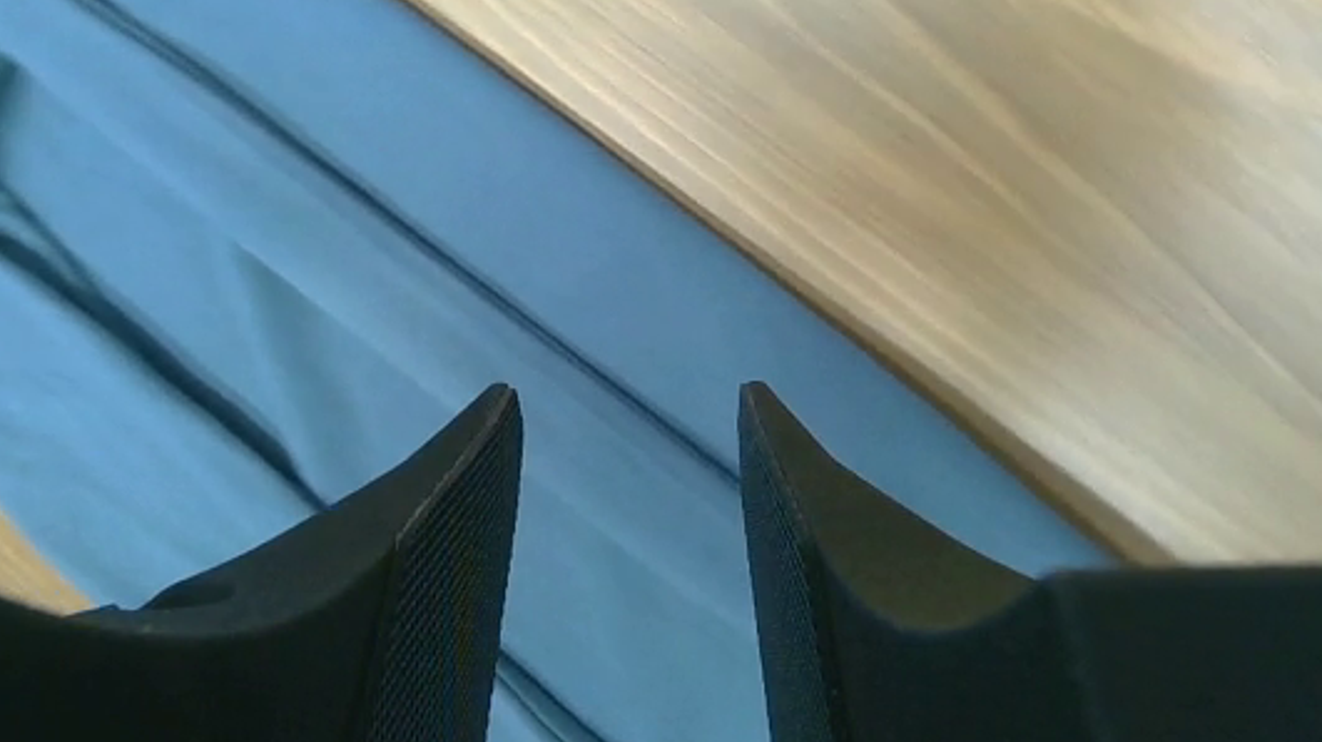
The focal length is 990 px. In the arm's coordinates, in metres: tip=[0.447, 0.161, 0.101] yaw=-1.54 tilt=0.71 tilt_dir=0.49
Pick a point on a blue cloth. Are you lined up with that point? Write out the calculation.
Blue cloth: at (212, 222)
Going straight down, the gripper lands at: (764, 281)
Gap right in the image ≈ -0.162 m
Gap up in the image ≈ 0.004 m
Image right, in the arm's axes = (cos(yaw), sin(yaw)) = (cos(-1.54), sin(-1.54)) = (0.031, -1.000)
Image up, in the arm's axes = (-sin(yaw), cos(yaw)) = (1.000, 0.031)
Move = gap right × image right + gap up × image up = -0.162 × (0.031, -1.000) + 0.004 × (1.000, 0.031) = (-0.001, 0.162) m
New position = tip + move = (0.447, 0.161) + (-0.001, 0.162) = (0.446, 0.323) m
Length of the move = √((-0.001)² + 0.162²) = 0.162 m
Lined up (within 0.02 m)? 0.162 ≥ 0.02, so no
